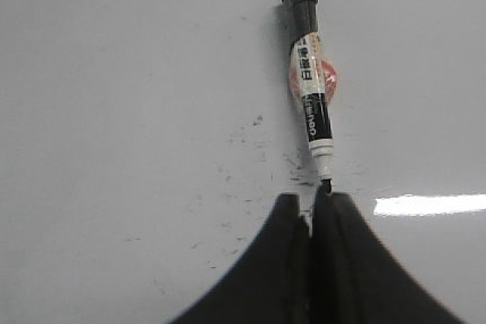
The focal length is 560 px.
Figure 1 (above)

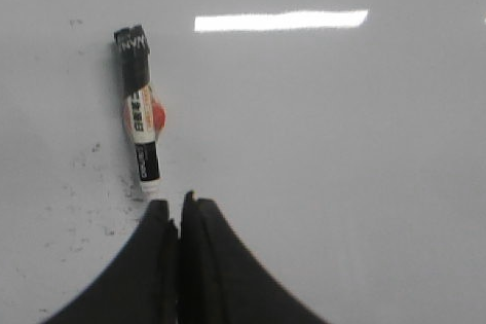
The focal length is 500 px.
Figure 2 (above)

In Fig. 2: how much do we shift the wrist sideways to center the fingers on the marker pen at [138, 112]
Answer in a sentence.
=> In the left-right direction, the marker pen at [138, 112] is displaced from the claw by 0.028 meters to the left.
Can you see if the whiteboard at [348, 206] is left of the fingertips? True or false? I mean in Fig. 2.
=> false
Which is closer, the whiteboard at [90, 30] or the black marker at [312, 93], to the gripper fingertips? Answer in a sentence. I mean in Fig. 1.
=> Of the whiteboard at [90, 30] and the black marker at [312, 93], the one closer to the gripper's fingertips is the black marker.
